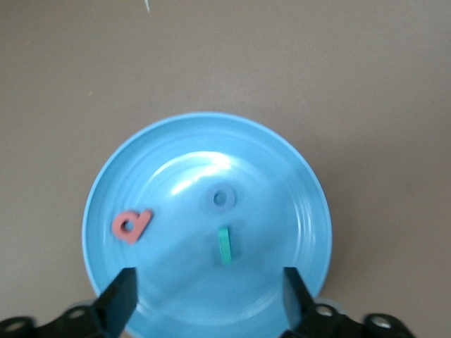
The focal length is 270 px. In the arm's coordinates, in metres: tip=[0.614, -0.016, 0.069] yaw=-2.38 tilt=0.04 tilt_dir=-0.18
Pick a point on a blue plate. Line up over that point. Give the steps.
Blue plate: at (235, 198)
Going straight down, the gripper lands at: (217, 241)
Gap right in the picture ≈ 0.015 m
Gap up in the picture ≈ 0.035 m
Picture right, in the arm's axes = (cos(yaw), sin(yaw)) = (cos(-2.38), sin(-2.38)) = (-0.724, -0.690)
Picture up, in the arm's axes = (-sin(yaw), cos(yaw)) = (0.690, -0.724)
Move = gap right × picture right + gap up × picture up = 0.015 × (-0.724, -0.690) + 0.035 × (0.690, -0.724) = (0.013, -0.036) m
New position = tip + move = (0.614, -0.016) + (0.013, -0.036) = (0.627, -0.052) m
Length of the move = √(0.013² + (-0.036)²) = 0.038 m
Lined up before the move (within 0.02 m)? 0.038 ≥ 0.02, so no
